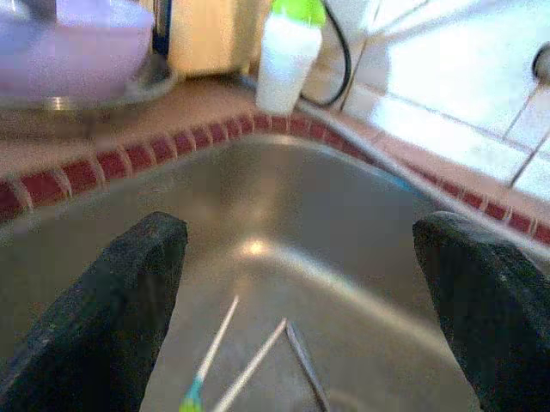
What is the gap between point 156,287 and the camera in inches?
2.96

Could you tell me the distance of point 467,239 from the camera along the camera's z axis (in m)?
0.079

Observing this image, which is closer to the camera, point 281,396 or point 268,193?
point 281,396

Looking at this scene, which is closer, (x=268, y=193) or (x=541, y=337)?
(x=541, y=337)

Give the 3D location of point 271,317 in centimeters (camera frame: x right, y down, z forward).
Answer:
(-0.5, 11.0, 32.7)

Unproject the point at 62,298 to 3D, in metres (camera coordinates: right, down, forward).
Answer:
(-0.038, 0.017, 0.060)

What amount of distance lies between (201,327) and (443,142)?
30.3 cm

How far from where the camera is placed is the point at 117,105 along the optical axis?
198 mm

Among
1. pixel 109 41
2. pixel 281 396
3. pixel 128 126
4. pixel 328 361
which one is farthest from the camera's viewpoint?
pixel 328 361

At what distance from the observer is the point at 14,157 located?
178mm

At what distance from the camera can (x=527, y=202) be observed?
0.318 m

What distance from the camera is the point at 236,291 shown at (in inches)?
13.14

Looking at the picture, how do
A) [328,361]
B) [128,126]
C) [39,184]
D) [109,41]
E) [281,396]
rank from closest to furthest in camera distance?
[39,184] → [109,41] → [128,126] → [281,396] → [328,361]

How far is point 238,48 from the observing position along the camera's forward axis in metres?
0.350

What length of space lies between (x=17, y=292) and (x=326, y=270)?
266 millimetres

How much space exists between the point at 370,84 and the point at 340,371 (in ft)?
0.957

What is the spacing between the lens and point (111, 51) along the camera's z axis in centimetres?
19.8

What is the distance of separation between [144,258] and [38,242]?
139 millimetres

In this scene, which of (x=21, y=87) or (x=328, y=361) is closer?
(x=21, y=87)

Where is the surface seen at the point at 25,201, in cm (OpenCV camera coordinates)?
(-12.0, 0.0, 16.3)

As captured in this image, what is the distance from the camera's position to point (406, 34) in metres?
0.344

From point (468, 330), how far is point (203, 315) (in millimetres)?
263

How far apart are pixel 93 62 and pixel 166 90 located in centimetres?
4.6
